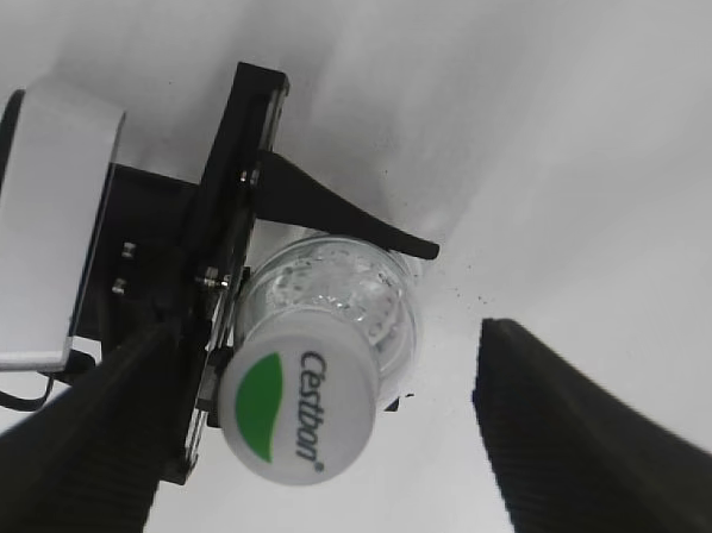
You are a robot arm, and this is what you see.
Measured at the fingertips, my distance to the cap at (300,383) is 14 mm.
